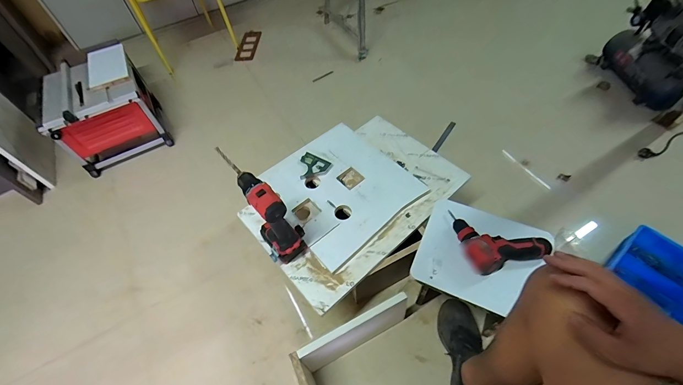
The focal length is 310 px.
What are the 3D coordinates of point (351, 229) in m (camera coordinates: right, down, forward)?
(0.028, 0.104, 0.874)

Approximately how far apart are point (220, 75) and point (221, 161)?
566 millimetres

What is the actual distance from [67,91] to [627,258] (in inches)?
79.18

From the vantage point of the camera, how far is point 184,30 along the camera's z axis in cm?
192.7

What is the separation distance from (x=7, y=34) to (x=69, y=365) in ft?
5.458

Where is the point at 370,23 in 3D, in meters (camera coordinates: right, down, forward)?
(0.181, -1.038, 1.925)

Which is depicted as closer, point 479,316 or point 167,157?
point 479,316

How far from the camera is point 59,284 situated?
108.1cm

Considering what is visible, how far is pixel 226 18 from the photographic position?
66.63 inches

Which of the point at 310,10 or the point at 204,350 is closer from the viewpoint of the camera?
the point at 204,350

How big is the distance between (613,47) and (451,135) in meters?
0.843

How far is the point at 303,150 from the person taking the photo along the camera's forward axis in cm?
104.7

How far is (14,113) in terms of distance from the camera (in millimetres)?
1286

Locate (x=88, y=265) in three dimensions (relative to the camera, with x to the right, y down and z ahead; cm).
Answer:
(-89.6, 25.7, 110.9)

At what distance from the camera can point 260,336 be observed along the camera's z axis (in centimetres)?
94.6

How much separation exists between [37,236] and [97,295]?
48.4 centimetres

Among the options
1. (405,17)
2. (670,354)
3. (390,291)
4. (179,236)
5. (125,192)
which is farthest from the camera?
(405,17)

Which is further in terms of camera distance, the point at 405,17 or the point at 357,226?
the point at 405,17

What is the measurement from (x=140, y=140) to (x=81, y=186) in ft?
1.002

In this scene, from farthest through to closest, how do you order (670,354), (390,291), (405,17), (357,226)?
(405,17), (390,291), (357,226), (670,354)

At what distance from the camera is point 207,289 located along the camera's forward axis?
1.074 metres

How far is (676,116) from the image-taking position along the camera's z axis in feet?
4.730

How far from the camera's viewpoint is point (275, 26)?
6.520ft
